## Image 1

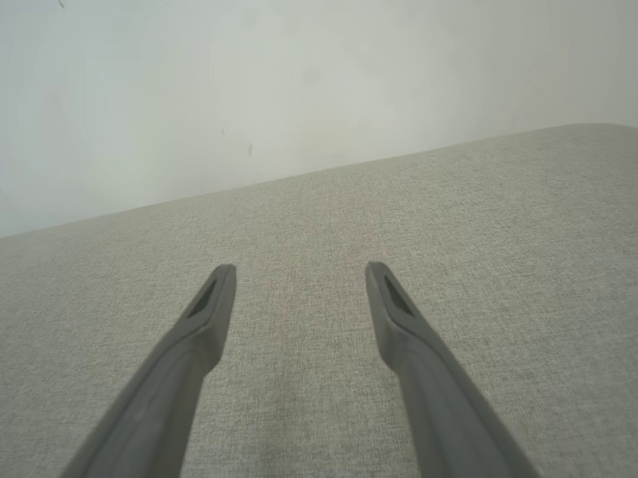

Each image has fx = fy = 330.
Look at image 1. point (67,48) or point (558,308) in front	point (558,308)
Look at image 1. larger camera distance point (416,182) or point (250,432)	point (416,182)
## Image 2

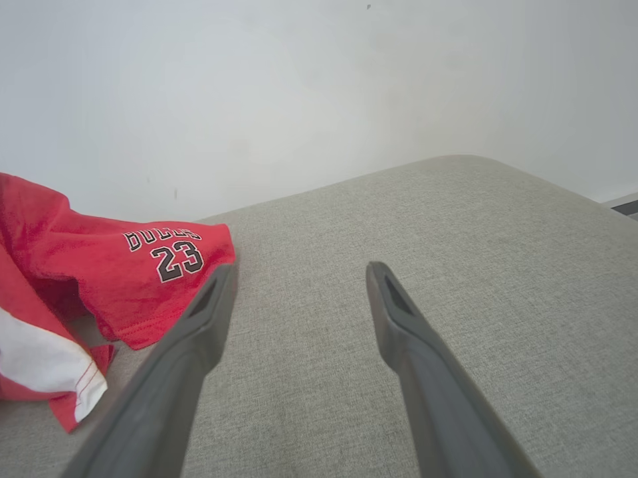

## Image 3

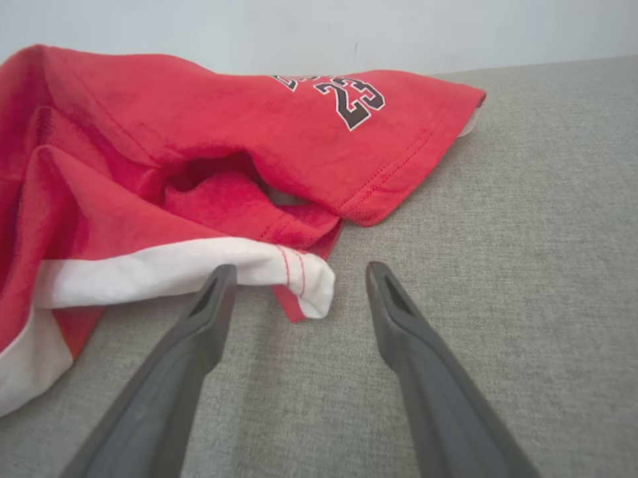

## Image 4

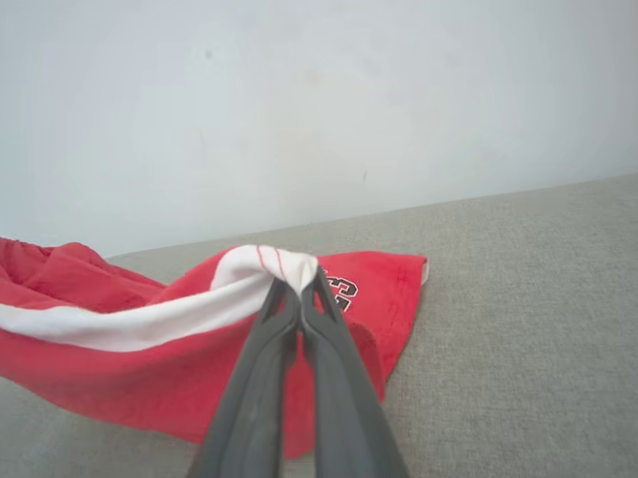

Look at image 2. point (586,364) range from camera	16.4 cm
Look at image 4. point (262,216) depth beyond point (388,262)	37.6 cm
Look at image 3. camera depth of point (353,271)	14.8 cm
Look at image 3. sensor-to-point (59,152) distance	13.8 cm
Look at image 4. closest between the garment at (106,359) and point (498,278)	the garment at (106,359)
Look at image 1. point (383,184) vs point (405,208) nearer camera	point (405,208)
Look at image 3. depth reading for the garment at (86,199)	13.3 cm
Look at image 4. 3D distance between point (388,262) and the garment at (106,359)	20.1 cm
